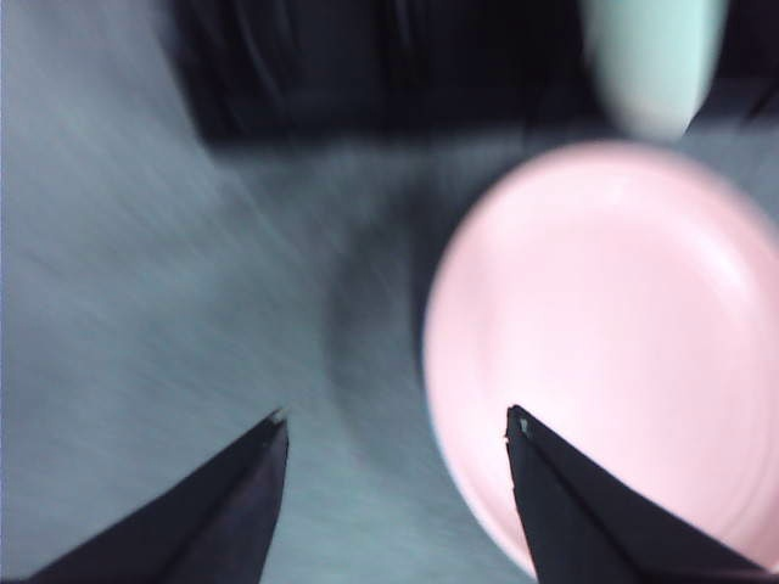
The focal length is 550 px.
Q: How far should you strafe to line up with the pink plate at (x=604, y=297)?
A: 10.2 centimetres to the right
Q: How far past the fingertips, in the pointing direction, is the pink plate?
A: around 15.6 centimetres
